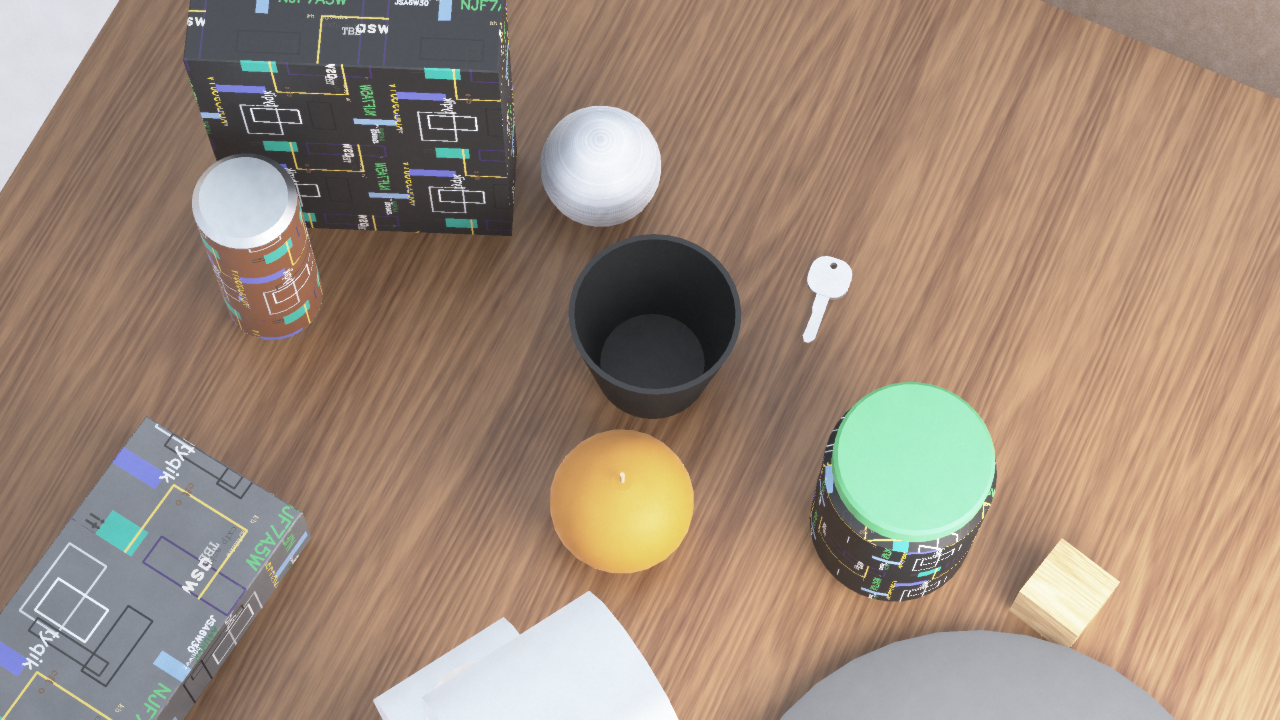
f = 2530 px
Prompt: What's the distance to the box at (366,106) from the camera position in centimeters?
Response: 127 cm

Prompt: Check whether the distance from the camera to the jar at (902,491) exceeds 70 cm.
Response: Yes

Prompt: How far away from the viewer does the cube at (1063,595) sit in centimeters?
Response: 131 cm

Prompt: Based on this photo, what's the distance between the box at (366,106) and the jar at (902,491) in centimeters?
Response: 33 cm

Prompt: For the log: distance between the can at (258,245) and the cube at (1063,595) in centimeters?
Response: 45 cm

Prompt: So how far away from us is pixel (230,64) in this picture in centimeters?
Response: 124 cm

Prompt: What's the range from the camera to the can at (258,245) in centimeters?
Response: 127 cm

